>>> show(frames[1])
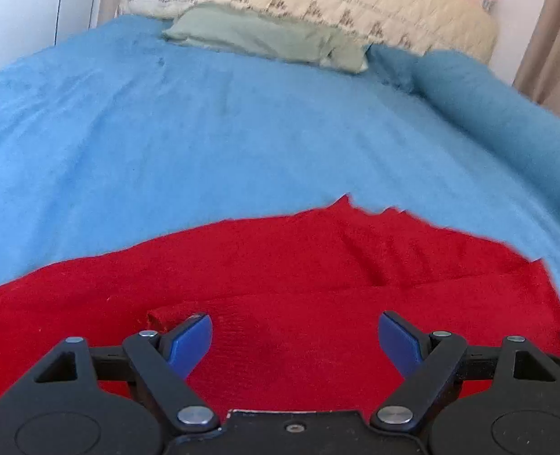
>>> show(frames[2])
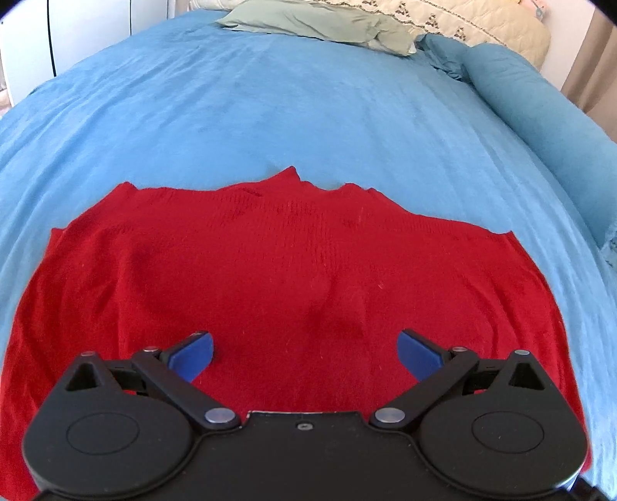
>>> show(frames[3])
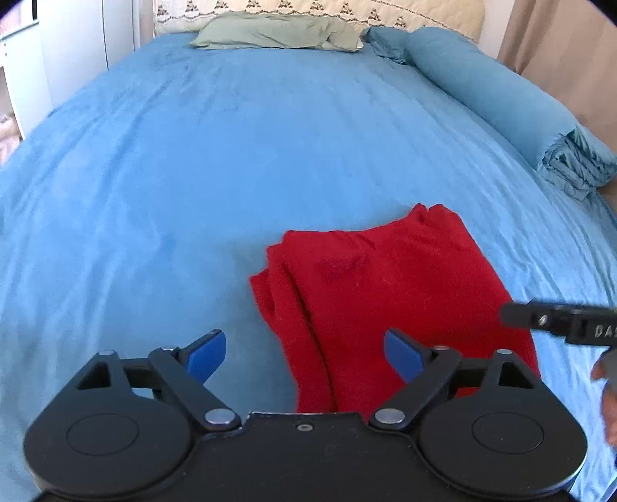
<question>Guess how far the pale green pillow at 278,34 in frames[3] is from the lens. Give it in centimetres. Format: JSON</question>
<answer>{"value_cm": 80.6}</answer>
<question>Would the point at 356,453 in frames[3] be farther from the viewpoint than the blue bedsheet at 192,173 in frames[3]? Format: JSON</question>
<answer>{"value": false}</answer>
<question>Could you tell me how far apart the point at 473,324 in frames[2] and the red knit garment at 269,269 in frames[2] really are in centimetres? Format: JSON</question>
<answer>{"value_cm": 16.8}</answer>
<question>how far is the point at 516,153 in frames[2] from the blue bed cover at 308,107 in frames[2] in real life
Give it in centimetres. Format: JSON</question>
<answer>{"value_cm": 45.1}</answer>
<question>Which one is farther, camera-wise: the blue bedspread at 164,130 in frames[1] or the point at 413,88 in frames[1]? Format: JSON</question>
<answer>{"value": "point at 413,88 in frames[1]"}</answer>
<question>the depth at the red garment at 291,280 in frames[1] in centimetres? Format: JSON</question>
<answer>{"value_cm": 22.2}</answer>
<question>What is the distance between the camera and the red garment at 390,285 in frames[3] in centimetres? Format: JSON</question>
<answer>{"value_cm": 23.8}</answer>
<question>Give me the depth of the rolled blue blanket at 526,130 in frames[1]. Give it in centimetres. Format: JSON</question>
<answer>{"value_cm": 60.9}</answer>
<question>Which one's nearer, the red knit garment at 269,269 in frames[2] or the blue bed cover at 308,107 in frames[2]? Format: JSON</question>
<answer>{"value": "red knit garment"}</answer>
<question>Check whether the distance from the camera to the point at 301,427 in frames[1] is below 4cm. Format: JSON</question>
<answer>{"value": false}</answer>
